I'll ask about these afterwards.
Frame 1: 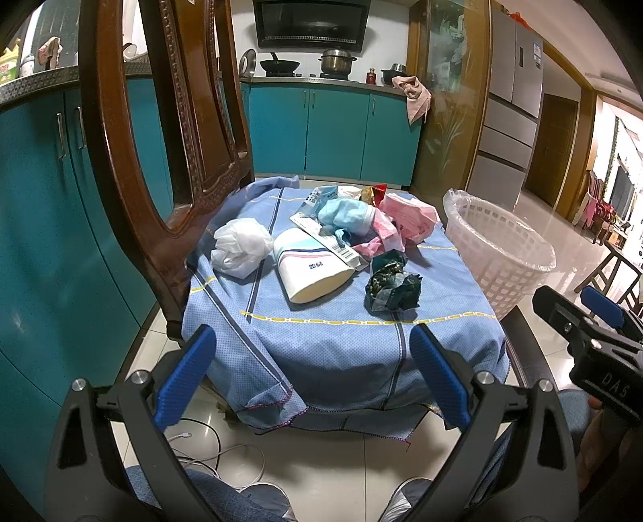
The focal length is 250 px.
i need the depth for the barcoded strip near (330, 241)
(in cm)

about 33.3 cm

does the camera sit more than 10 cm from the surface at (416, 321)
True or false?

true

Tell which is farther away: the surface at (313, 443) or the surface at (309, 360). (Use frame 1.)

the surface at (313, 443)

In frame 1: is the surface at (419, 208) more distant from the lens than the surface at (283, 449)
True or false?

false

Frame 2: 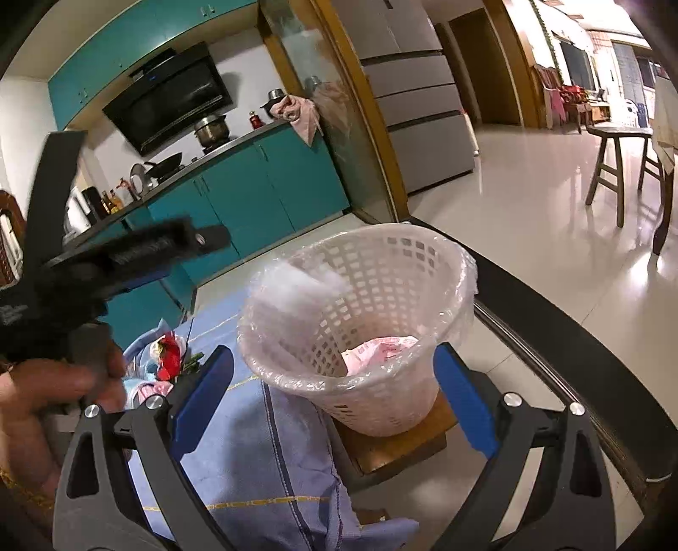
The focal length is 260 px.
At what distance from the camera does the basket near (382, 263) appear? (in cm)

about 40.8 cm

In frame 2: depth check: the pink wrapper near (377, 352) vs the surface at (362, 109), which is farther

the surface at (362, 109)

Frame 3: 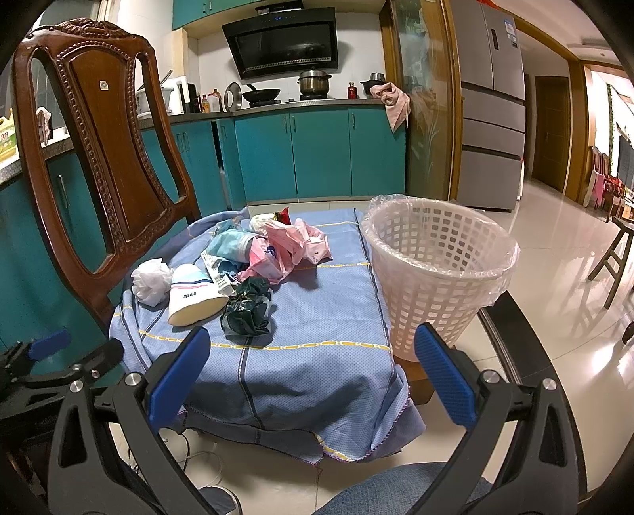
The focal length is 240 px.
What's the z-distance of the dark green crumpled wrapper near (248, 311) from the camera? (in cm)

about 24.9 cm

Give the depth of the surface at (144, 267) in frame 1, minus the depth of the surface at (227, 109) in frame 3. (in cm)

-160.6 cm

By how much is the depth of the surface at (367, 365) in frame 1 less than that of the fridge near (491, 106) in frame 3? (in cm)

93.9 cm

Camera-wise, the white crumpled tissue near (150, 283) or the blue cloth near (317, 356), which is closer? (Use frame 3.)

the blue cloth

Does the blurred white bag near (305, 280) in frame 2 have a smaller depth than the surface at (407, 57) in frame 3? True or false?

true

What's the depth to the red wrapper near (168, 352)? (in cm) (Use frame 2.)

about 32.4 cm

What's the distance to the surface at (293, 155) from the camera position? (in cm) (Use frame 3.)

about 169.4 cm

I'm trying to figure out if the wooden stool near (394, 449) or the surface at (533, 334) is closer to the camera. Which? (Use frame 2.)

the wooden stool near (394, 449)

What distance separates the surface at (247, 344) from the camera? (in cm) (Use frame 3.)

about 26.6 cm

